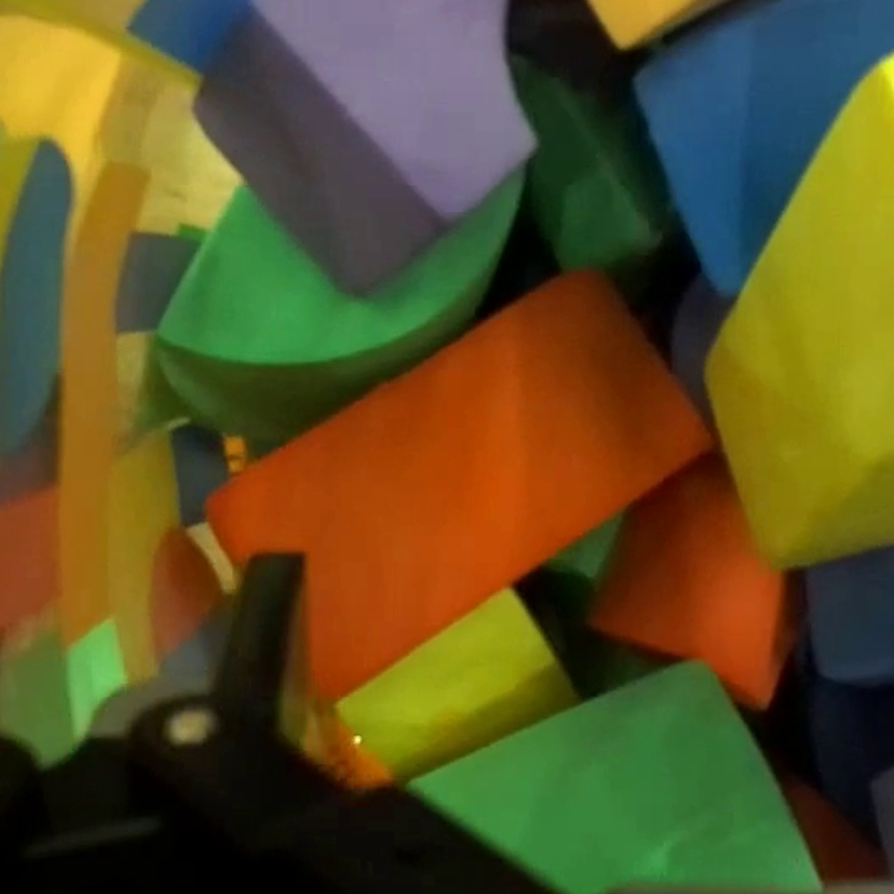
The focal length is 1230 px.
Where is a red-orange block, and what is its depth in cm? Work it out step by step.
Pixel: (455, 478)
Endpoints: (395, 380), (521, 575)
Span in pixels = sqrt((521 - 395)**2 + (575 - 380)**2) = 232 px
True span ~ 3.6 cm
Depth = focal length * true span / span in pixels = 1230 * 3.6 / 232 = 19.1 cm
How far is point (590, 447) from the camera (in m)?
0.196
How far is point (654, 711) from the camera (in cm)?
20.3
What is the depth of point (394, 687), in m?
0.205
